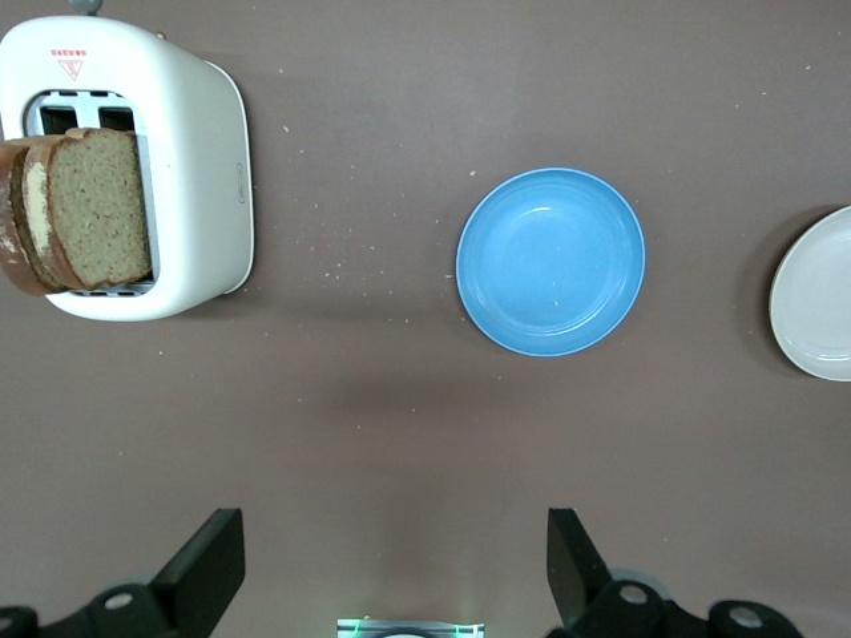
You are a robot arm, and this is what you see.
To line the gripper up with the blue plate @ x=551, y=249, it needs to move 139 mm to the right.
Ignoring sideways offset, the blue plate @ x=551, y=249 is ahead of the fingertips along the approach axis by 398 mm.
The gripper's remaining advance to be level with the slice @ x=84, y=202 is 189 mm.
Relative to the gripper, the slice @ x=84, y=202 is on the left.
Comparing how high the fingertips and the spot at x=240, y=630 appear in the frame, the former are higher.
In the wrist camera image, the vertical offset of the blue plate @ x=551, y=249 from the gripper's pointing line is 108 mm up.
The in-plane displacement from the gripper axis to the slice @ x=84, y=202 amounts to 221 mm to the left and 128 mm up.
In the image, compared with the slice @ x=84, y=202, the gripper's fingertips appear lower.
